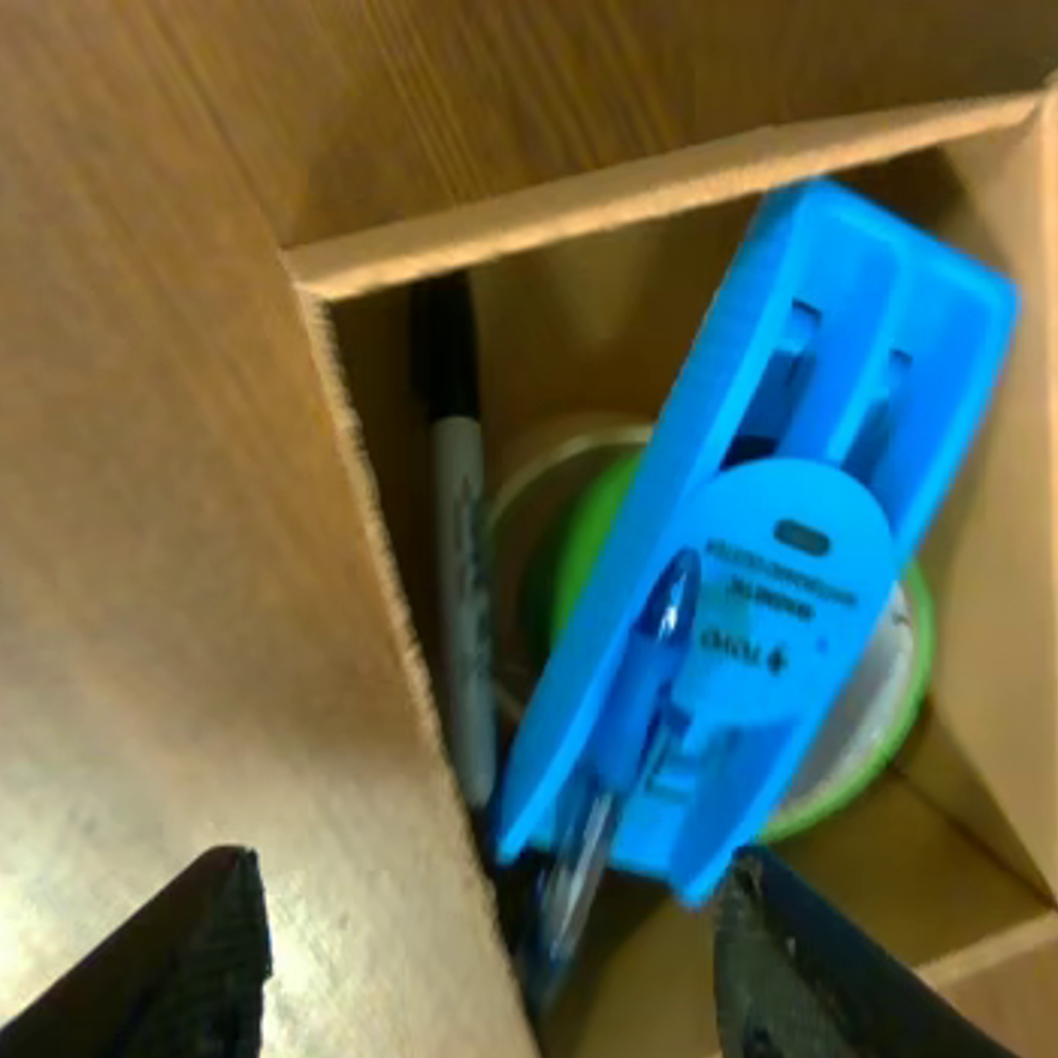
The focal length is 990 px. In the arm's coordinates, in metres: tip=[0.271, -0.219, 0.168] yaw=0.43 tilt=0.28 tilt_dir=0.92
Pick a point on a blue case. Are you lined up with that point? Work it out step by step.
Blue case: pixel (847, 358)
Going straight down, the gripper lands at: (335, 458)
Gap right in the picture ≈ 0.086 m
Gap up in the picture ≈ 0.037 m
Picture right, in the arm's axes = (cos(yaw), sin(yaw)) = (cos(0.43), sin(0.43)) = (0.909, 0.417)
Picture up, in the arm's axes = (-sin(yaw), cos(yaw)) = (-0.417, 0.909)
Move = gap right · picture right + gap up · picture up = 0.086 · (0.909, 0.417) + 0.037 · (-0.417, 0.909) = (0.063, 0.069) m
Goal = tip + move = (0.271, -0.219) + (0.063, 0.069) = (0.334, -0.150) m
Distance to move = √(0.063² + 0.069²) = 0.093 m
Lined up (within 0.02 m)? 0.093 ≥ 0.02, so no
